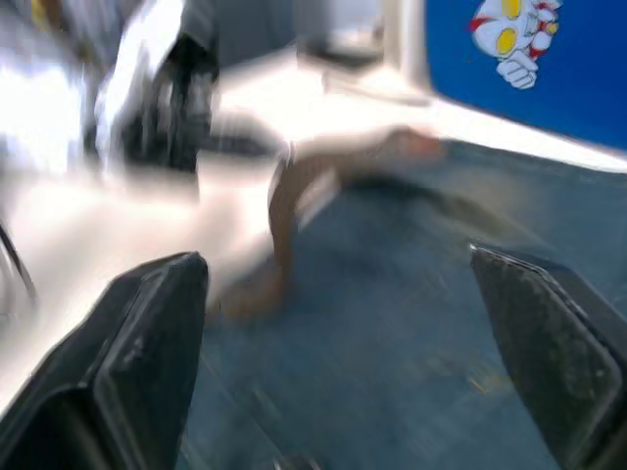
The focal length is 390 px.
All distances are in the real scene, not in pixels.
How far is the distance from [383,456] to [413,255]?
16.2 centimetres

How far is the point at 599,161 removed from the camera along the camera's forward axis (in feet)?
1.223

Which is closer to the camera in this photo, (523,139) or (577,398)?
(577,398)

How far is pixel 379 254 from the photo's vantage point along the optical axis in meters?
0.337

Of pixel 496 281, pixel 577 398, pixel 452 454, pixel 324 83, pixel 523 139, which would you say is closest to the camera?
pixel 577 398

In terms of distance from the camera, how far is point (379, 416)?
0.237m

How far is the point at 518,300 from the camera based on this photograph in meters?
0.078

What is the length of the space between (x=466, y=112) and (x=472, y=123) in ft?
0.103

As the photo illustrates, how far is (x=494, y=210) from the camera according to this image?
0.348 meters

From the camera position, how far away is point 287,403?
252mm

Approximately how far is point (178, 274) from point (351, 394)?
0.680ft

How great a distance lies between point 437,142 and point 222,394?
1.144 ft

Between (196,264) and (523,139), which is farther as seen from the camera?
(523,139)

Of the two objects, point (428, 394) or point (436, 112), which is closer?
point (428, 394)

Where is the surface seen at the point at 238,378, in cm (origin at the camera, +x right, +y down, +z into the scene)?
(-5.4, 10.4, 27.1)

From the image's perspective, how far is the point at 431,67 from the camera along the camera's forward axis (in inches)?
20.58

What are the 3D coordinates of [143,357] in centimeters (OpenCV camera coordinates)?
(-2.7, 2.0, 6.0)

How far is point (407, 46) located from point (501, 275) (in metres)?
0.589

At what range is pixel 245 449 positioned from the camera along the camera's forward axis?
0.235m

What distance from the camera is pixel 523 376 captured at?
0.077 meters

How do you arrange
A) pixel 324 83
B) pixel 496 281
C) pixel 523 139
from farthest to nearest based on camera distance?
pixel 324 83, pixel 523 139, pixel 496 281

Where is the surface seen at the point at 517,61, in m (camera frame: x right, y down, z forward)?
(0.226, -0.190, 0.421)

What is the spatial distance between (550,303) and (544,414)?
0.86 inches
